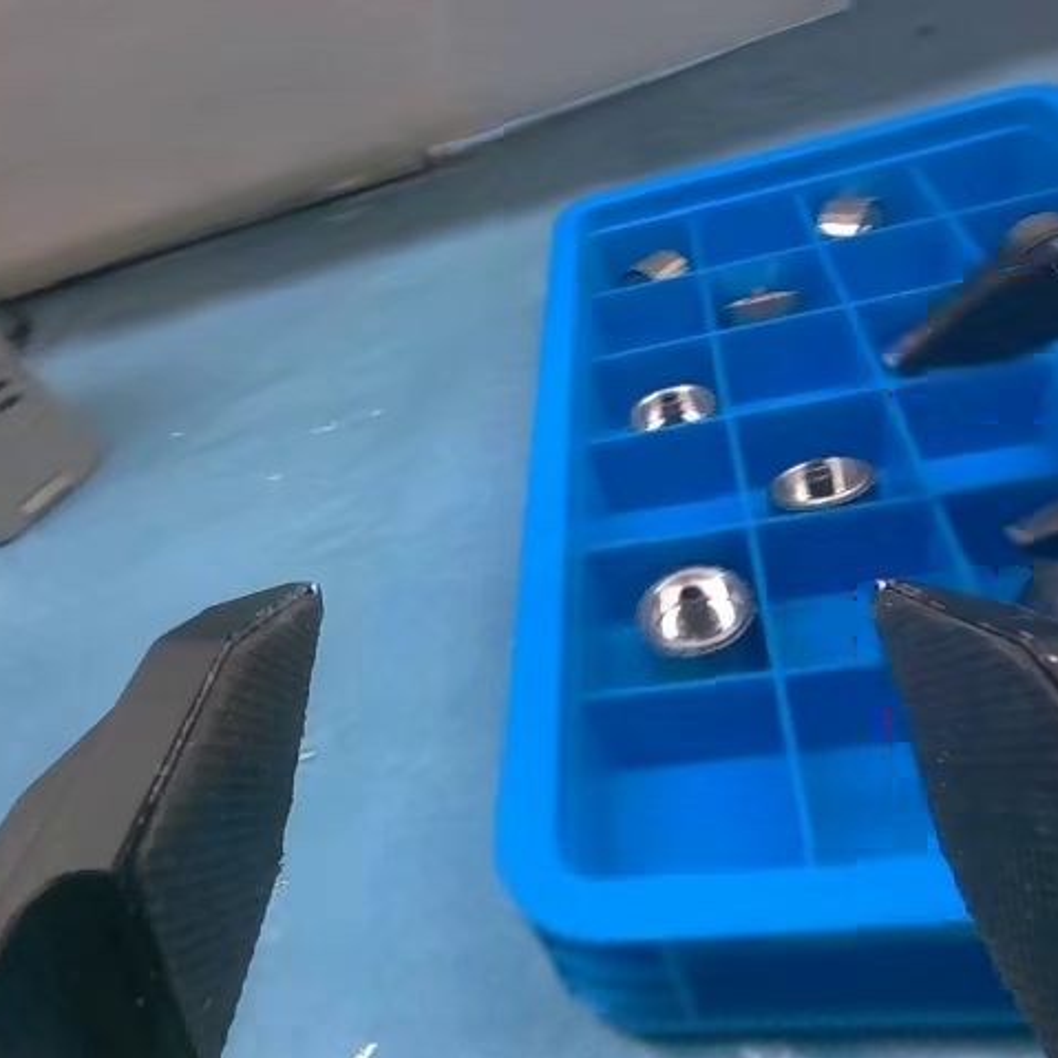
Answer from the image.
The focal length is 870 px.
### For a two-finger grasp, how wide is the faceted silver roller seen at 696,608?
Approximately 3.2 cm.

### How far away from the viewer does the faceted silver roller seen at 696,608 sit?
It's roughly 24.8 cm from the lens.

